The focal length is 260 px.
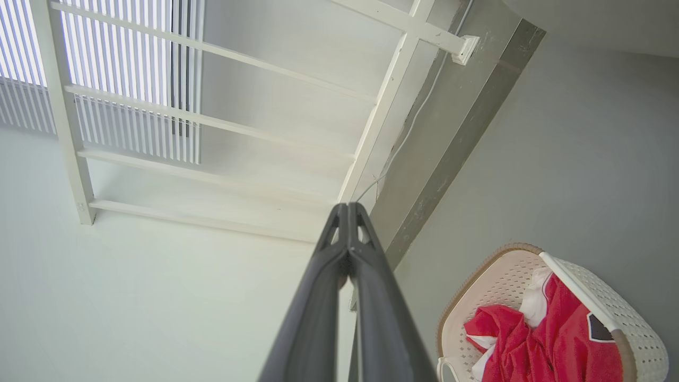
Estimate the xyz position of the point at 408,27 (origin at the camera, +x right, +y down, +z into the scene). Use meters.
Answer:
(0.175, -0.411, 0.654)

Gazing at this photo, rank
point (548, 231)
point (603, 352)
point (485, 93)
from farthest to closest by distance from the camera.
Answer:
point (485, 93) > point (548, 231) > point (603, 352)

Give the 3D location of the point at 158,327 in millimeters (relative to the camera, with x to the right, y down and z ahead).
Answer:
(-618, 472, 861)

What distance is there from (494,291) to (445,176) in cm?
37.0

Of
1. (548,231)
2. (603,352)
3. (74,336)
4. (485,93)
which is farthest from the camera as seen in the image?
(74,336)

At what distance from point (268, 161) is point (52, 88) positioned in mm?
652

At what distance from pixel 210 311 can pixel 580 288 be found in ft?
3.378

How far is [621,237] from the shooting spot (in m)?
0.360

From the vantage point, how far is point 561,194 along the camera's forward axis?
0.459 meters

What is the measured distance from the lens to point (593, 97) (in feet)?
1.438

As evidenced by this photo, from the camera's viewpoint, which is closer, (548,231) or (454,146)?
(548,231)

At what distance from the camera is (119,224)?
895mm

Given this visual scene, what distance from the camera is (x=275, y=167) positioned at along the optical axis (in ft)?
3.543

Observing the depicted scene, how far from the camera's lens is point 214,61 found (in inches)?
33.84

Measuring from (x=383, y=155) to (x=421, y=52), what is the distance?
401 mm

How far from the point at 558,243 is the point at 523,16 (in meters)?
0.378

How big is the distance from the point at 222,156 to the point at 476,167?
897 millimetres

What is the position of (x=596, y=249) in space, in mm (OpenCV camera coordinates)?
(397, 94, 387)

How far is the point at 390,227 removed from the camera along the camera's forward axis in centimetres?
91.4

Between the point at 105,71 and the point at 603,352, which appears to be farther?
the point at 105,71

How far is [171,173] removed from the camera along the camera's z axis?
86.7cm

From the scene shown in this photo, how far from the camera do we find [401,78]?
2.355ft
